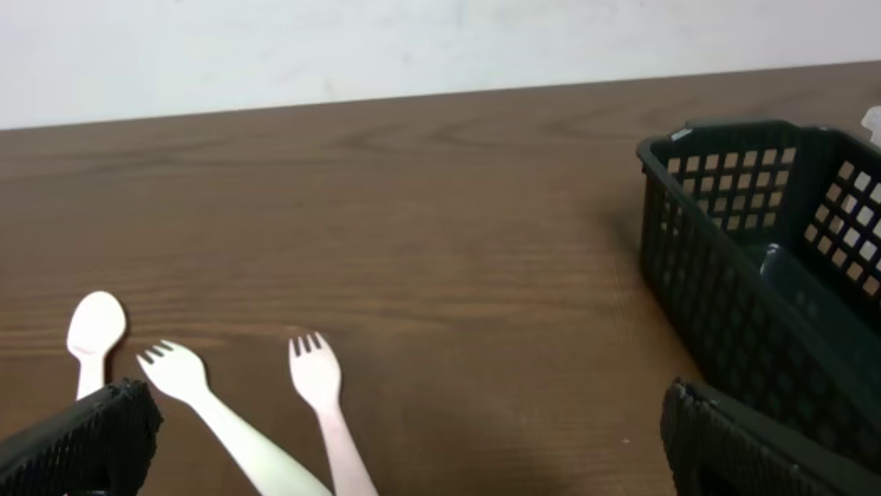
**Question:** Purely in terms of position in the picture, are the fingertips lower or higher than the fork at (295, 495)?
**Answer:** higher

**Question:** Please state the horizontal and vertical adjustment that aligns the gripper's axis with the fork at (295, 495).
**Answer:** left 4.8 centimetres; down 14.5 centimetres

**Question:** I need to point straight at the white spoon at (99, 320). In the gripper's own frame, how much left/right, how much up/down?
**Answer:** left 19.0 centimetres; down 13.4 centimetres

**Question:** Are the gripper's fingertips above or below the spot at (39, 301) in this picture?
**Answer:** below

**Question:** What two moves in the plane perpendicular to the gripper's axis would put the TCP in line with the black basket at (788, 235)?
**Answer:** right 24.8 centimetres; down 9.0 centimetres

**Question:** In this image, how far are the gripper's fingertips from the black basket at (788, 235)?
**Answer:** 35.5 centimetres

